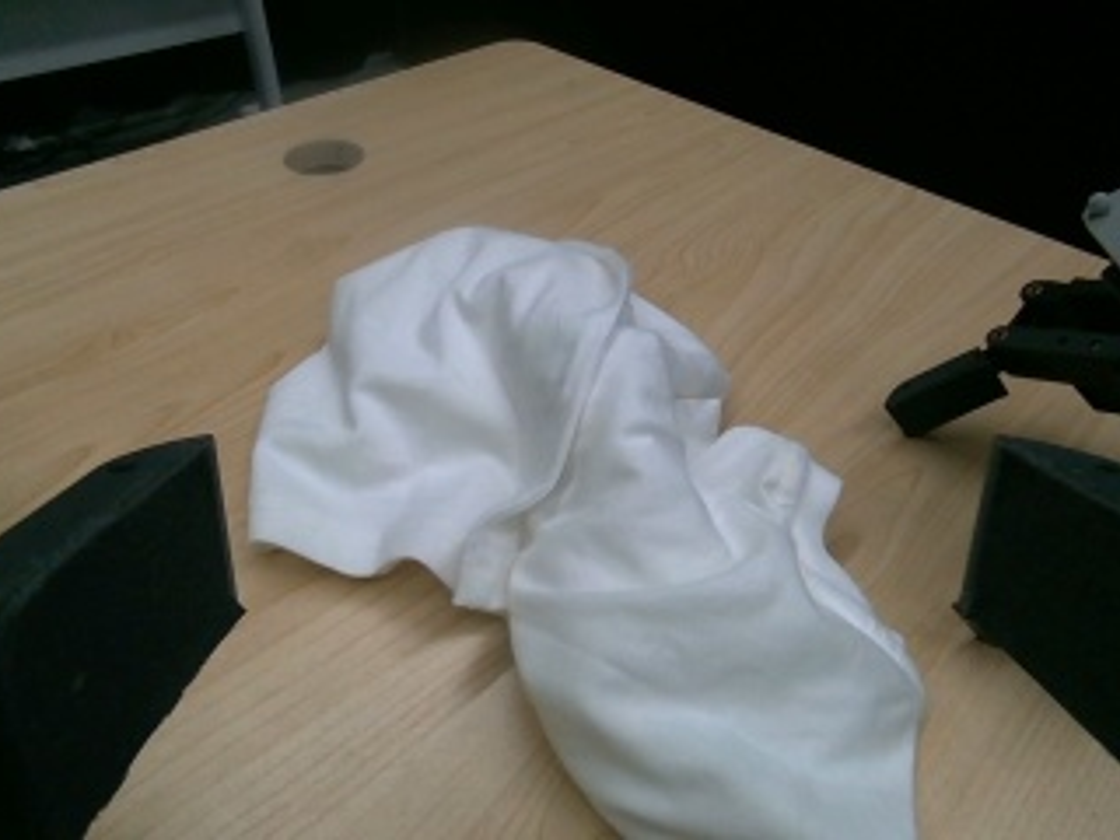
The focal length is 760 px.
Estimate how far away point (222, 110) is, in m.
2.054
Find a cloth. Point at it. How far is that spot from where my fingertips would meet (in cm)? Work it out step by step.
Where the fingertips would meet: pixel (586, 471), depth: about 11.4 cm
Cloth: pixel (603, 526), depth: about 21.3 cm
Ahead = object depth - fingertip depth = 21.3 - 11.4 = 9.9 cm
Right of the fingertips: about 1.3 cm
Down from the fingertips: about 2.2 cm
Distance = sqrt(ahead^2 + right^2 + down^2) = sqrt(9.9^2 + 1.3^2 + 2.2^2) = 10.2 cm
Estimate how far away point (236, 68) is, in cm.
211.0
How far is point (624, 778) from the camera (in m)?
0.191
